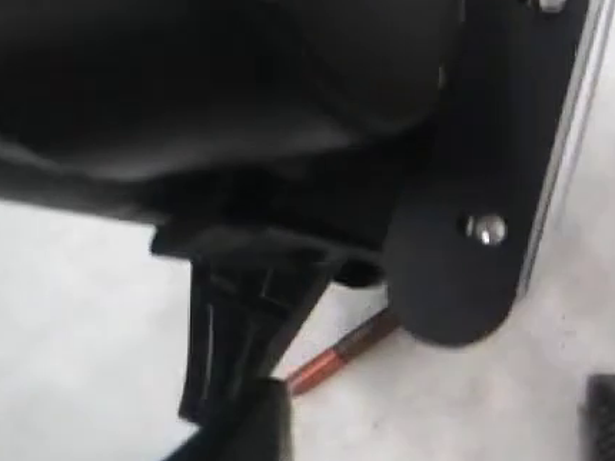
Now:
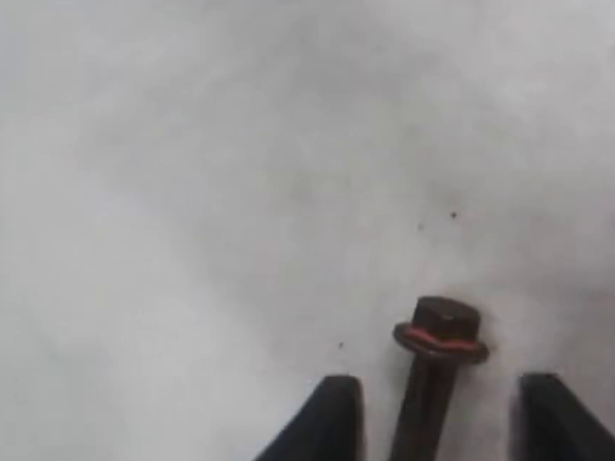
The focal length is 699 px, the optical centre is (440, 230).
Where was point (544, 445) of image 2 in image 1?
on the gripper
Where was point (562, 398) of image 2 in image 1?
on the gripper
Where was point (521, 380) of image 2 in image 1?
on the gripper
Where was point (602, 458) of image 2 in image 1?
on the gripper
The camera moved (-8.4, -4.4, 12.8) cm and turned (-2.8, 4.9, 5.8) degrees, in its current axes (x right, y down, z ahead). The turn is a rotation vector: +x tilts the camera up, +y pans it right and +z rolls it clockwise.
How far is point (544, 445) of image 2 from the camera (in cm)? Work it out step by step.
Same point in image 1: it moves with the camera, so can't triangulate
Depth by eye ≈ 9.9 cm
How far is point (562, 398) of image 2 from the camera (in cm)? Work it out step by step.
Same point in image 1: it moves with the camera, so can't triangulate
Depth by eye ≈ 10.5 cm
